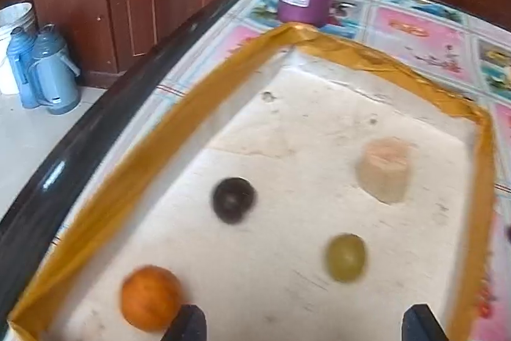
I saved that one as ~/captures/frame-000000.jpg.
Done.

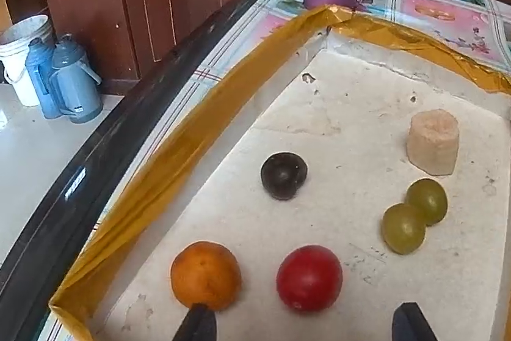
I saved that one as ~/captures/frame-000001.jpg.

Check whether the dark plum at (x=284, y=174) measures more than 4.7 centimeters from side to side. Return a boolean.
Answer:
False
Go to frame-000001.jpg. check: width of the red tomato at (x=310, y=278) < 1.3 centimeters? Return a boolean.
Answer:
False
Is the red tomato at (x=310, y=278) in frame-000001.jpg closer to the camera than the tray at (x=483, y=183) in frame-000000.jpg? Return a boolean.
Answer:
True
